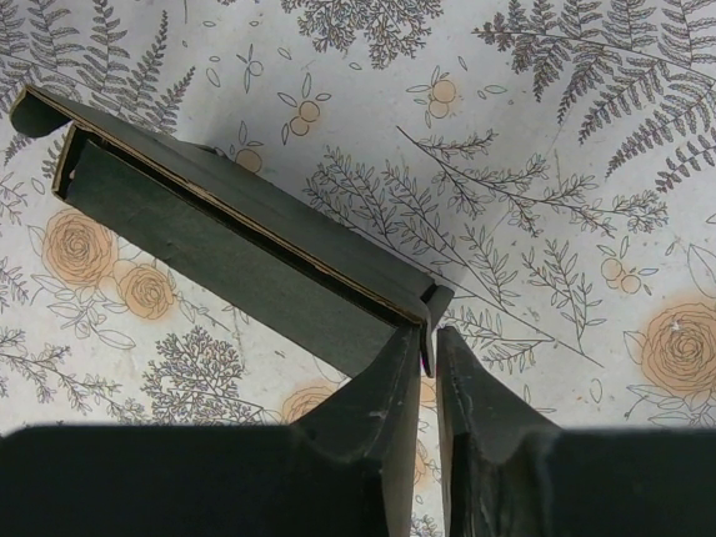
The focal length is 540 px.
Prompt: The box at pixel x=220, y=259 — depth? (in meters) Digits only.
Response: 0.176

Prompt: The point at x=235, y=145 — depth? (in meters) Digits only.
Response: 0.258

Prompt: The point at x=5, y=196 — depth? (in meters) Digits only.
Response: 0.291

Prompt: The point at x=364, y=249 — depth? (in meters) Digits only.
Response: 0.219

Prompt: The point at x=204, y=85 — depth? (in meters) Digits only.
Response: 0.258

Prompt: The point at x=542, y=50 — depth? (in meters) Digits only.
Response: 0.218

